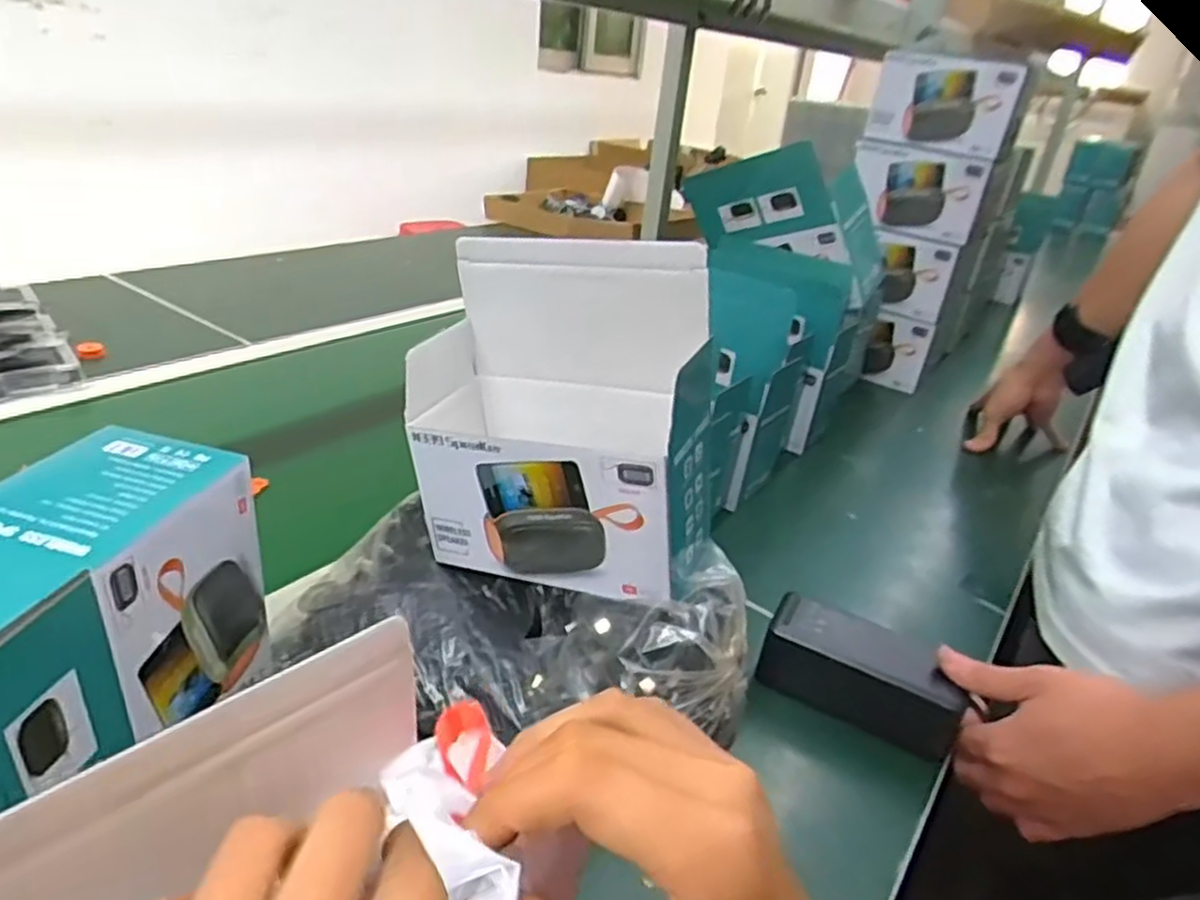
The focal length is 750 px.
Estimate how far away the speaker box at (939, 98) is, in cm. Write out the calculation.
Edges: (876, 87), (1025, 111)
Real size ≈ 19.8 cm
Apparent size = √((1025 − 876)² + (111 − 87)²) = 151 px
Distance = focal length × real size ÷ apparent size = 750 × 19.8 ÷ 151 = 98.3 cm
